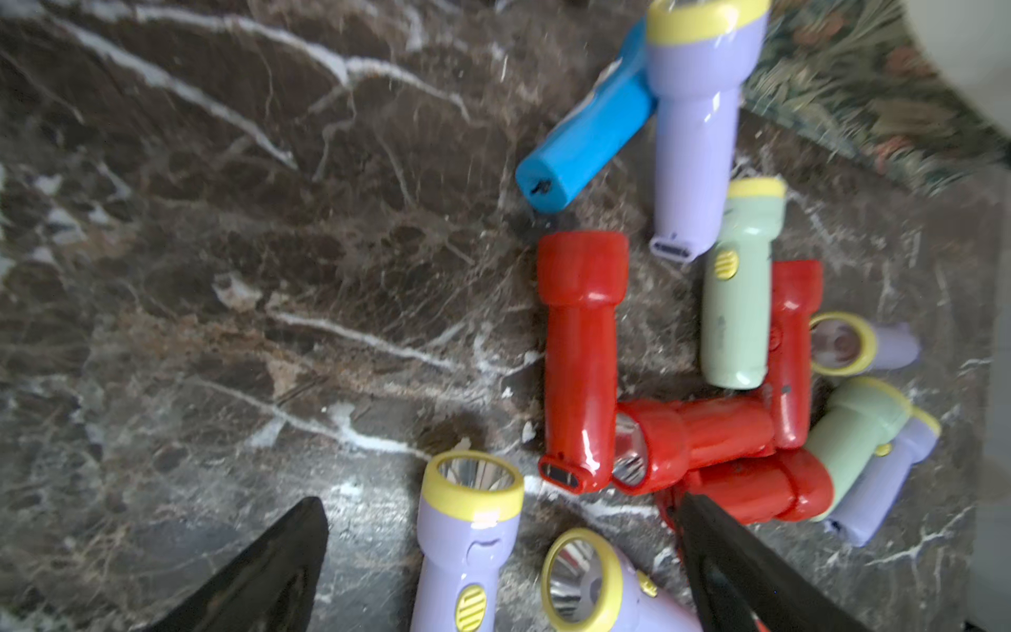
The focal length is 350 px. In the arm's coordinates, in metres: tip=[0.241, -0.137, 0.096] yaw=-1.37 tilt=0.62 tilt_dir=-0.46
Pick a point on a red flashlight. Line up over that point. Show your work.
Red flashlight: pixel (581, 259)
Spot straight below the gripper: (428, 426)
Offset right in the picture ≈ 0.061 m
Offset up in the picture ≈ 0.075 m
Picture right, in the arm's axes = (cos(yaw), sin(yaw)) = (cos(-1.37), sin(-1.37)) = (0.199, -0.980)
Picture up, in the arm's axes = (-sin(yaw), cos(yaw)) = (0.980, 0.199)
Move = offset right * picture right + offset up * picture up = 0.061 * (0.199, -0.980) + 0.075 * (0.980, 0.199) = (0.086, -0.045) m
Target = tip + move = (0.241, -0.137) + (0.086, -0.045) = (0.327, -0.182) m
Distance to move = sqrt(0.086^2 + (-0.045)^2) = 0.097 m
Lined up to begin with (within 0.02 m)? 0.097 >= 0.02, so no
